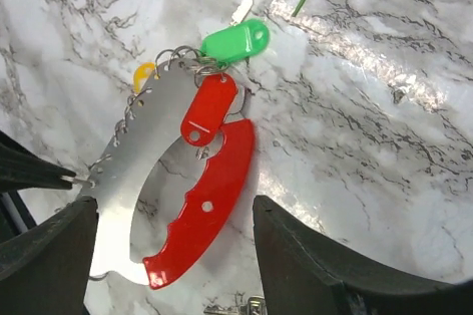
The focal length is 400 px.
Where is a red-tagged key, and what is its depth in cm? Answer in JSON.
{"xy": [204, 115], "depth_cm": 24.0}
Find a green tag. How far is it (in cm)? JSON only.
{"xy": [243, 40], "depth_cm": 24.6}
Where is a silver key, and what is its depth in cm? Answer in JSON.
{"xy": [252, 313], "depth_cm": 24.1}
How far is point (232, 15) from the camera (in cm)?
25.7
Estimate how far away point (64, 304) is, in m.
0.11
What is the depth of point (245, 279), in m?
0.25
